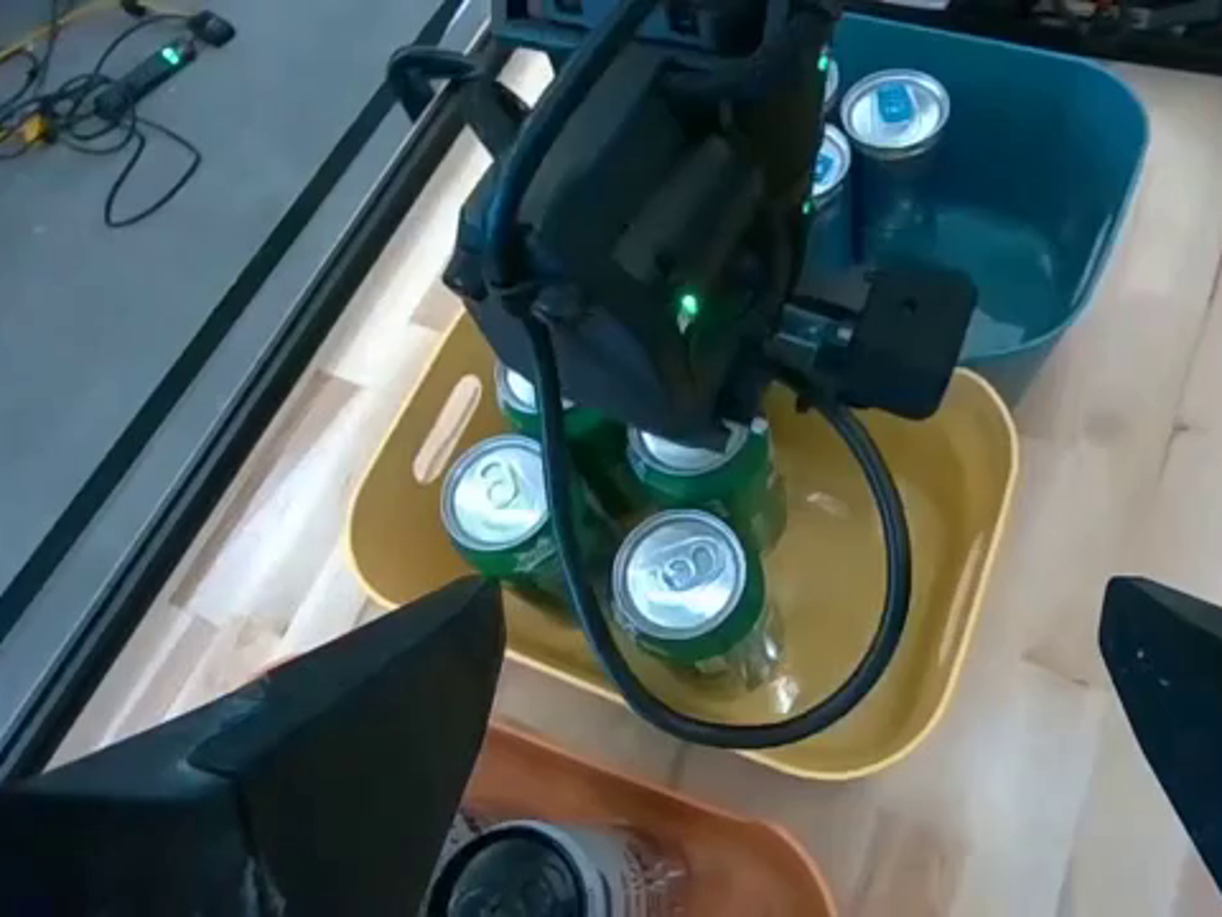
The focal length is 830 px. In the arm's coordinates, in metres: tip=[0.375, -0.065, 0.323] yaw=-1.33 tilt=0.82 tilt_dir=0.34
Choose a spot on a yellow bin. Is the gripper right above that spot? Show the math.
Yellow bin: pixel (955, 449)
Spot straight below the gripper: (827, 778)
Error right in the image ~ 0.068 m
Error up in the image ~ 0.152 m
Image right, in the arm's axes = (cos(yaw), sin(yaw)) = (cos(-1.33), sin(-1.33)) = (0.238, -0.971)
Image up, in the arm's axes = (-sin(yaw), cos(yaw)) = (0.971, 0.238)
Move = error right * image right + error up * image up = 0.068 * (0.238, -0.971) + 0.152 * (0.971, 0.238) = (0.164, -0.030) m
Goal = tip + move = (0.375, -0.065) + (0.164, -0.030) = (0.539, -0.095) m
Distance to move = sqrt(0.164**2 + (-0.030)**2) = 0.167 m
Lined up (within 0.02 m)? 0.167 >= 0.02, so no
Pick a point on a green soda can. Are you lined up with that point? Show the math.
Green soda can: pixel (693, 610)
Spot straight below the gripper: (827, 778)
Error right in the image ~ -0.050 m
Error up in the image ~ 0.064 m
Image right, in the arm's axes = (cos(yaw), sin(yaw)) = (cos(-1.33), sin(-1.33)) = (0.238, -0.971)
Image up, in the arm's axes = (-sin(yaw), cos(yaw)) = (0.971, 0.238)
Move = error right * image right + error up * image up = -0.050 * (0.238, -0.971) + 0.064 * (0.971, 0.238) = (0.050, 0.064) m
Goal = tip + move = (0.375, -0.065) + (0.050, 0.064) = (0.425, -0.001) m
Distance to move = sqrt(0.050**2 + 0.064**2) = 0.081 m
Lined up (within 0.02 m)? 0.081 >= 0.02, so no
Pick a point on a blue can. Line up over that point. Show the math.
Blue can: pixel (897, 103)
Spot straight below the gripper: (827, 778)
Error right in the image ~ 0.050 m
Error up in the image ~ 0.309 m
Image right, in the arm's axes = (cos(yaw), sin(yaw)) = (cos(-1.33), sin(-1.33)) = (0.238, -0.971)
Image up, in the arm's axes = (-sin(yaw), cos(yaw)) = (0.971, 0.238)
Move = error right * image right + error up * image up = 0.050 * (0.238, -0.971) + 0.309 * (0.971, 0.238) = (0.312, 0.025) m
Goal = tip + move = (0.375, -0.065) + (0.312, 0.025) = (0.687, -0.040) m
Distance to move = sqrt(0.312**2 + 0.025**2) = 0.313 m
Already lined up (within 0.02 m)? 0.313 >= 0.02, so no
